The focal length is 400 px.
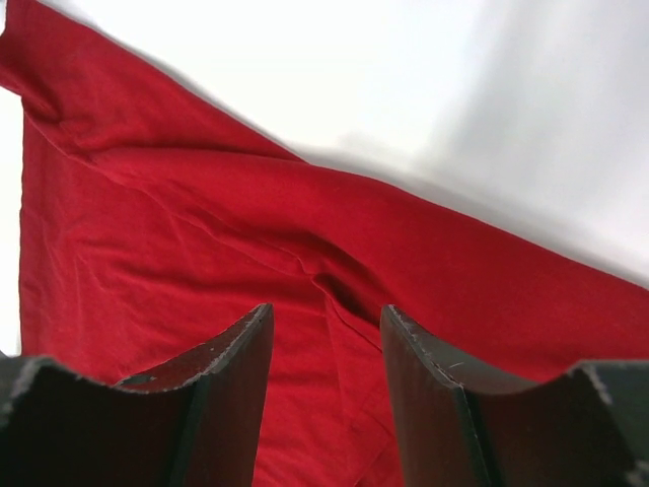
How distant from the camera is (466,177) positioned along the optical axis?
0.21 metres

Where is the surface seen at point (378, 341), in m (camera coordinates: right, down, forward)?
(0.030, 0.060, 0.240)

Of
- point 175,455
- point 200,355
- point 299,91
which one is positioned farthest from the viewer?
point 299,91

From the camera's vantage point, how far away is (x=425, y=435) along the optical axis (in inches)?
3.37

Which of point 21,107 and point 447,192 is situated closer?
point 447,192

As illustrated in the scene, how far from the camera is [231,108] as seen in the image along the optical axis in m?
0.27

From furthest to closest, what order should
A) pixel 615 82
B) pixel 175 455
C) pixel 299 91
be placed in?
pixel 299 91 > pixel 615 82 > pixel 175 455

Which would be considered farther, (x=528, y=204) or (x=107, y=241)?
(x=107, y=241)

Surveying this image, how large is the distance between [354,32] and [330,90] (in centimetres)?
3.3

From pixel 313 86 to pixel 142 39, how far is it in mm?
148

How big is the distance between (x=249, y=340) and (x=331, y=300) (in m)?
0.14

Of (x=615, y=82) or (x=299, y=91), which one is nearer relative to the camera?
(x=615, y=82)

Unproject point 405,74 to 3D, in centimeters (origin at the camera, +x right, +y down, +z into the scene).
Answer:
(4.0, -9.0, 21.2)

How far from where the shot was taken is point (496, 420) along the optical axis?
53 mm

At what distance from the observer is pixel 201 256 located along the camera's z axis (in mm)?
302

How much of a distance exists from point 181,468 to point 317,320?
0.20m

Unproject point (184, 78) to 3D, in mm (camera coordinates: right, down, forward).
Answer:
(-103, -116, 278)

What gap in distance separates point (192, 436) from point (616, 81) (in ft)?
0.70

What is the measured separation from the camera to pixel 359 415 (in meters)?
0.26

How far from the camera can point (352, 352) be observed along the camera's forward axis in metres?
0.25

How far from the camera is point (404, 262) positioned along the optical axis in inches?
8.93

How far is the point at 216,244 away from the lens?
0.959ft

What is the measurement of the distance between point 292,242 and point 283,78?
0.10 m
